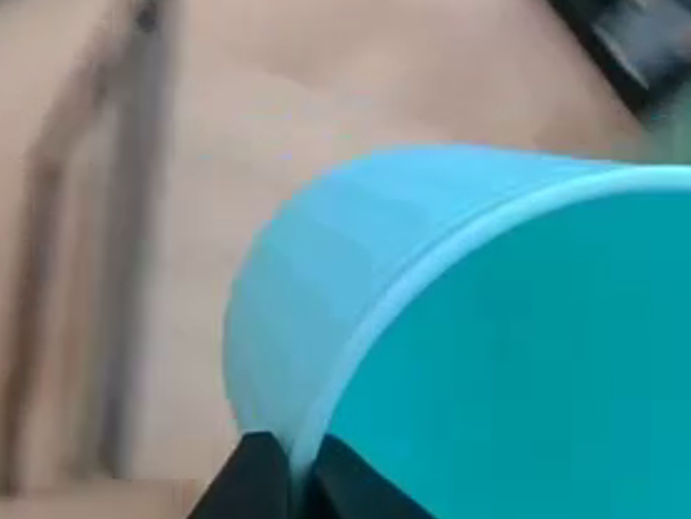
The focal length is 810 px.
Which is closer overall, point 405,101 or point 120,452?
point 120,452

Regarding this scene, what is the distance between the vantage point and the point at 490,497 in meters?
0.158

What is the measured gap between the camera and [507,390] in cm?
16.4

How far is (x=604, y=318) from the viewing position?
15.0 centimetres

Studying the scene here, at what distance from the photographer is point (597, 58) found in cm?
78.7

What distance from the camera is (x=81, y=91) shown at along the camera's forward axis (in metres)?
0.488

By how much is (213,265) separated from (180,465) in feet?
0.276

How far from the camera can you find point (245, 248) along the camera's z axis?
0.344 meters

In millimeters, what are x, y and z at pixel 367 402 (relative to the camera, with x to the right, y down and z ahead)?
(4, 30, 171)

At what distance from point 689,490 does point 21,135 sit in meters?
0.418

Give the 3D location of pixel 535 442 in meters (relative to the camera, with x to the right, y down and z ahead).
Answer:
(0.036, 0.035, 0.159)

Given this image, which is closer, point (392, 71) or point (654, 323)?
point (654, 323)

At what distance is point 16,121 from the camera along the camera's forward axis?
0.459m

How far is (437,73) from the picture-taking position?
0.673m

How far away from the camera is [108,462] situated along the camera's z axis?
28.2 centimetres

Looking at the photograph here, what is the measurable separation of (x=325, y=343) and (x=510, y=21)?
0.694 m

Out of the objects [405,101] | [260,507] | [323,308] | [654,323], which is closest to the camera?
[260,507]

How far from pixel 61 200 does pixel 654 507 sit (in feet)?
1.291

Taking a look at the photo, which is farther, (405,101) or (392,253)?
(405,101)

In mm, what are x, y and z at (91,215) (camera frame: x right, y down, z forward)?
(-152, -26, 467)

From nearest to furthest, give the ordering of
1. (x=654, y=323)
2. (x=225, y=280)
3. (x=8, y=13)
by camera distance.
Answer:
(x=654, y=323)
(x=225, y=280)
(x=8, y=13)

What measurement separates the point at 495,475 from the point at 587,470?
0.058 ft

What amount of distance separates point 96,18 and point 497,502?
0.448 metres
